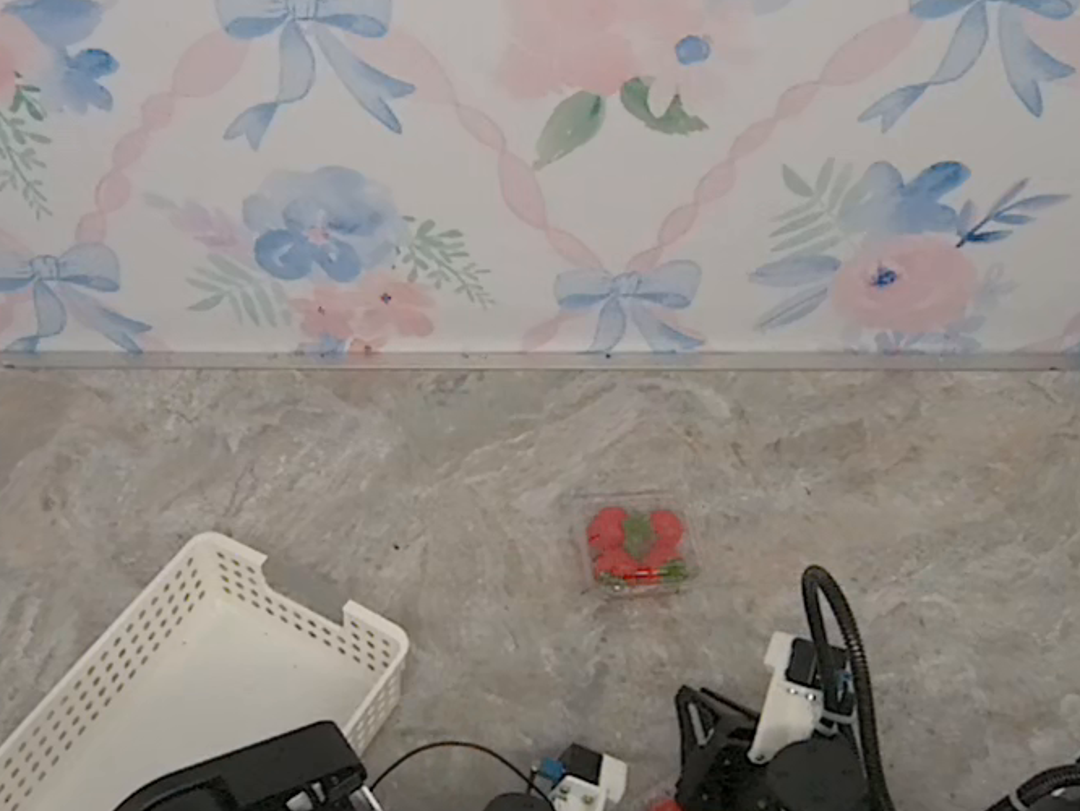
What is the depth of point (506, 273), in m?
1.19
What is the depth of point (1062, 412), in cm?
120.6
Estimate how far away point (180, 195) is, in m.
1.12
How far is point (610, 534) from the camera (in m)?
1.06
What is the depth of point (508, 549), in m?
1.09
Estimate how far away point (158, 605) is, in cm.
97.6
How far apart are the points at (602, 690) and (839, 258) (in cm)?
50.1
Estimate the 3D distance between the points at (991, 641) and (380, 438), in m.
0.58
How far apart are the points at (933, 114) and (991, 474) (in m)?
0.34
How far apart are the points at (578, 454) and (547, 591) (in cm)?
16.5
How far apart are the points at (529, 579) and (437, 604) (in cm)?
8.6
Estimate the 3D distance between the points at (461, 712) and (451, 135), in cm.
50.4
